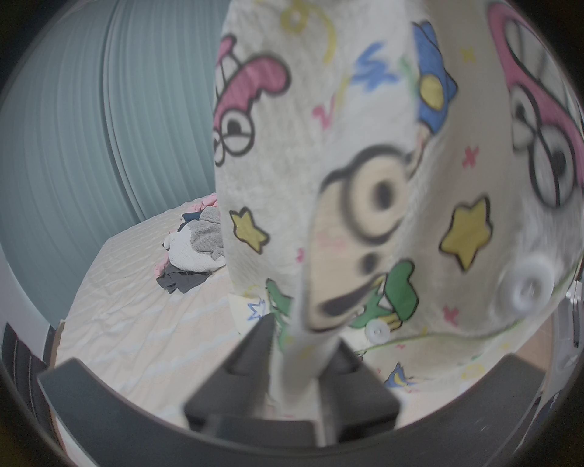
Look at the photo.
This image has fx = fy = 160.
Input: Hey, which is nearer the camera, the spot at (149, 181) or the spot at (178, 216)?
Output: spot at (178, 216)
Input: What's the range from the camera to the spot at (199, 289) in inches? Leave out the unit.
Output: 12.1
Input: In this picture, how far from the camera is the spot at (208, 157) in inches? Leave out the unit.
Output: 45.7
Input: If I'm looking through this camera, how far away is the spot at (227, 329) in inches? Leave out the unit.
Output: 9.1
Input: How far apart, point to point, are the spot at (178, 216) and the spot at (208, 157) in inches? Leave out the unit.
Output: 27.4
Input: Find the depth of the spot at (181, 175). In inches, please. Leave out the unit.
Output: 42.0
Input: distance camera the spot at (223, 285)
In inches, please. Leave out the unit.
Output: 12.5
